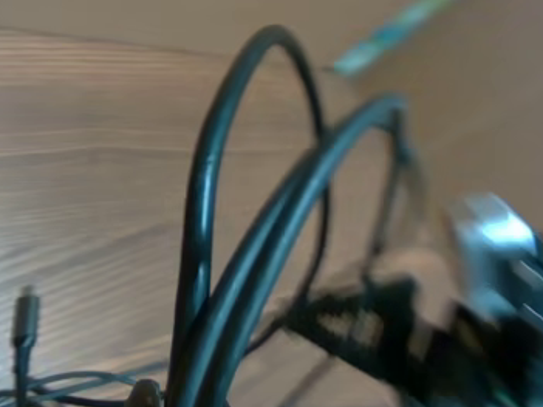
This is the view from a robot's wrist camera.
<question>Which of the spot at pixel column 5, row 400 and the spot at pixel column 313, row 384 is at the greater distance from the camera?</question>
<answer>the spot at pixel column 313, row 384</answer>
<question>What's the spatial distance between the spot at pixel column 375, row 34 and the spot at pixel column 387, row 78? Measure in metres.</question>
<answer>0.100 meters</answer>
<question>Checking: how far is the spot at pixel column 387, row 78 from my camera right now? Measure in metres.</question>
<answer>1.062 meters</answer>
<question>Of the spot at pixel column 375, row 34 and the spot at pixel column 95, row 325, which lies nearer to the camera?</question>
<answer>the spot at pixel column 95, row 325</answer>
